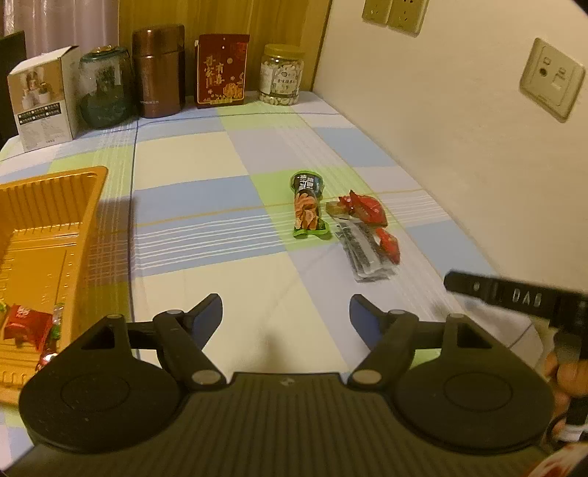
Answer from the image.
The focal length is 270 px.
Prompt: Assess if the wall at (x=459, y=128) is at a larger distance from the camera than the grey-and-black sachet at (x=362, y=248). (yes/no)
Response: Yes.

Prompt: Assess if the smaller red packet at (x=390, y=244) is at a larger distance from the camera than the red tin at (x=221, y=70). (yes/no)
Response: No.

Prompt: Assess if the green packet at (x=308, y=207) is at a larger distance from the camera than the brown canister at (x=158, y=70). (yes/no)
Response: No.

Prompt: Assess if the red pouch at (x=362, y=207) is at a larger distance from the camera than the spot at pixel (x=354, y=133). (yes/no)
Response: No.

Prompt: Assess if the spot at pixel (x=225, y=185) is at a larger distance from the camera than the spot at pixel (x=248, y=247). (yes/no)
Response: Yes.

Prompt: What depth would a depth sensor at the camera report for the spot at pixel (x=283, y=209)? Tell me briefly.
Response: About 34.9 centimeters.

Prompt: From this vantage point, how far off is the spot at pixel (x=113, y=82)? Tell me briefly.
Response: Around 39.2 centimeters.

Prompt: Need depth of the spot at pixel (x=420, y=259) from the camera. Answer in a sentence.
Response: I'd estimate 32.3 centimeters.

